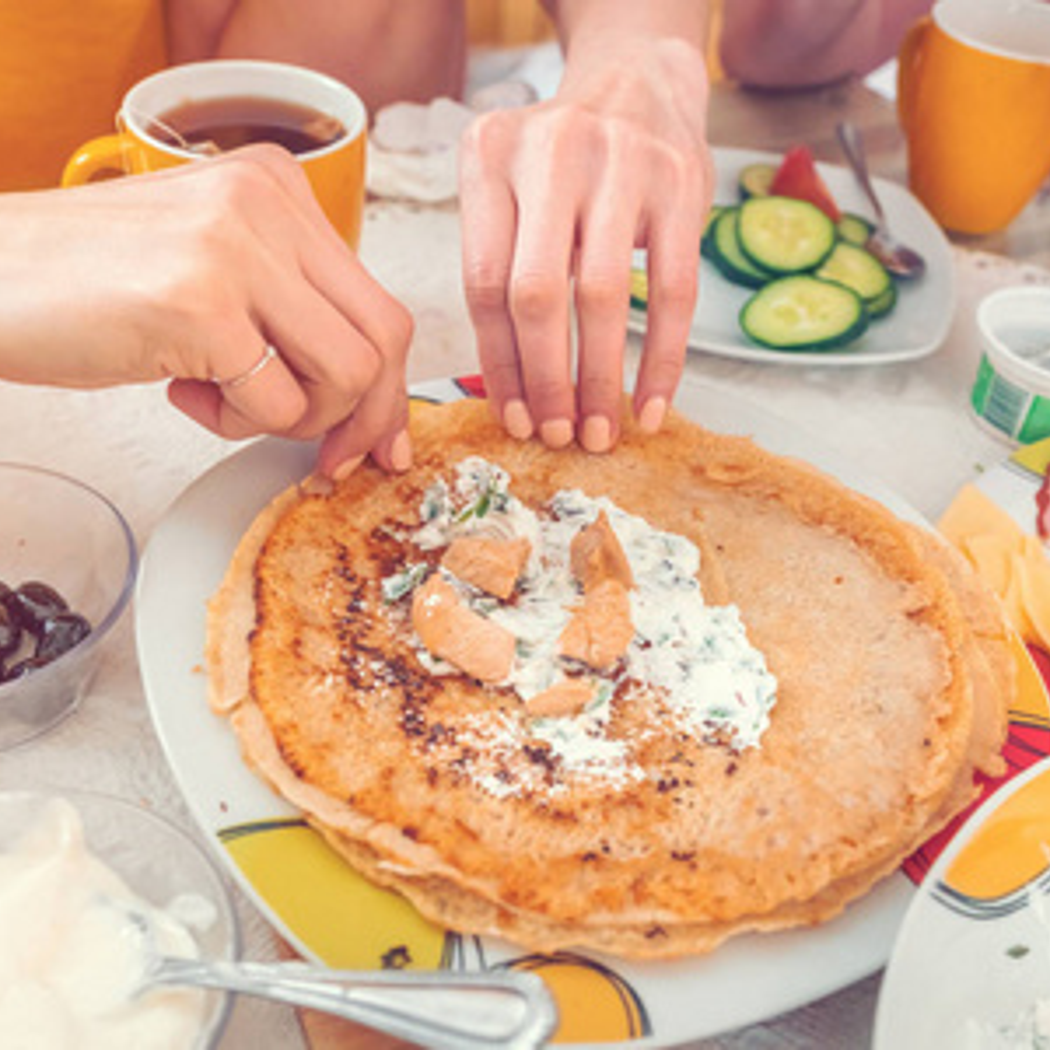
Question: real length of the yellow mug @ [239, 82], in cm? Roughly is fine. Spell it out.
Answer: Ten centimetres

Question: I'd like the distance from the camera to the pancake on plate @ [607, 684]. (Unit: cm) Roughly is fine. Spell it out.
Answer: Fifty-two centimetres

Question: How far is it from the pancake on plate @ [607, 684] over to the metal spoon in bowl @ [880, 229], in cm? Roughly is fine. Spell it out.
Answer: Thirty-three centimetres

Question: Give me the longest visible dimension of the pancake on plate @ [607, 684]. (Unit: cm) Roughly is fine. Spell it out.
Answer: Twenty-four centimetres

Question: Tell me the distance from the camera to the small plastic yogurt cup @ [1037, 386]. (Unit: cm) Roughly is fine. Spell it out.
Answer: Sixty-five centimetres

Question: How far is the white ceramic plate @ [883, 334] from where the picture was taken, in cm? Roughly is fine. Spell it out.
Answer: Seventy-one centimetres

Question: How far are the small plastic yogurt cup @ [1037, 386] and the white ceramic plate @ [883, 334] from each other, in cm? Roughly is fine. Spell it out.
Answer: Eight centimetres

